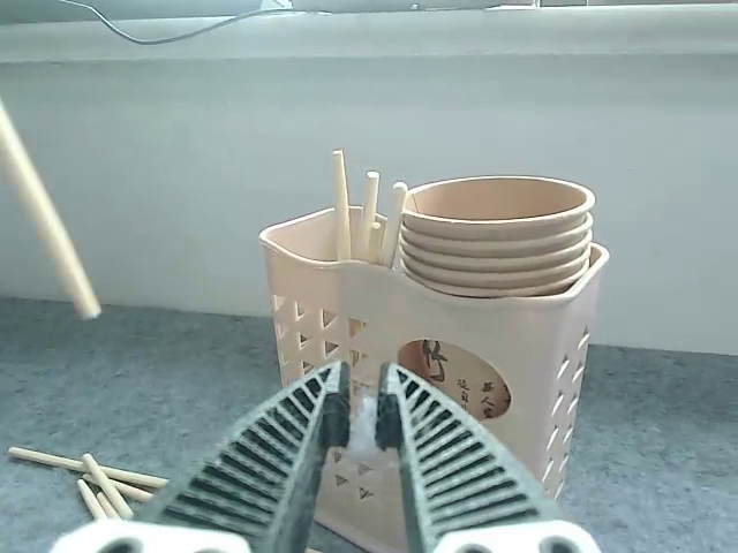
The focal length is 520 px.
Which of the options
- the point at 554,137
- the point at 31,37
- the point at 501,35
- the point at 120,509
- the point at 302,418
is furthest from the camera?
the point at 31,37

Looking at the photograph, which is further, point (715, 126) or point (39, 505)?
point (715, 126)

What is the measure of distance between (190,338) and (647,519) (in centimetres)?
39.5

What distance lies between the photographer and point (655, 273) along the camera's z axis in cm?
43.9

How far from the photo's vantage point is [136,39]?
44.2 cm

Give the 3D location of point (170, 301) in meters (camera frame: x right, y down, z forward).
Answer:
(-0.227, 0.026, 0.558)

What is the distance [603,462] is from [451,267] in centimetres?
22.1

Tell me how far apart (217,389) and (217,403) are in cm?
2.1

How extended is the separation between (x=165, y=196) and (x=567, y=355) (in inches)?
17.35

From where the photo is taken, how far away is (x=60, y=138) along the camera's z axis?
51.7 centimetres

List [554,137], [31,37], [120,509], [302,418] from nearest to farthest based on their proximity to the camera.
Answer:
[302,418]
[120,509]
[554,137]
[31,37]

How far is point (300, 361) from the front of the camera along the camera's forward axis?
0.254 m

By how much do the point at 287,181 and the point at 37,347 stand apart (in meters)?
0.276

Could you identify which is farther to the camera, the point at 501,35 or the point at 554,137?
the point at 554,137

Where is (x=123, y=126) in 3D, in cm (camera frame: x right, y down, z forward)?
(-24.6, -14.4, 49.7)

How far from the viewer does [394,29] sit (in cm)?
39.3

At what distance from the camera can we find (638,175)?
1.359ft

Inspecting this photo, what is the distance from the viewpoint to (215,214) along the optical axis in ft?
1.675

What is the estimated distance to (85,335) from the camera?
1.637 ft

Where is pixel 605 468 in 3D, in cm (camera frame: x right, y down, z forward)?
(13.8, 11.8, 32.3)

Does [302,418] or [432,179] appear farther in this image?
[432,179]

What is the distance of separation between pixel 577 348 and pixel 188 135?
0.413 metres

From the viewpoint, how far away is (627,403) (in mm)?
386
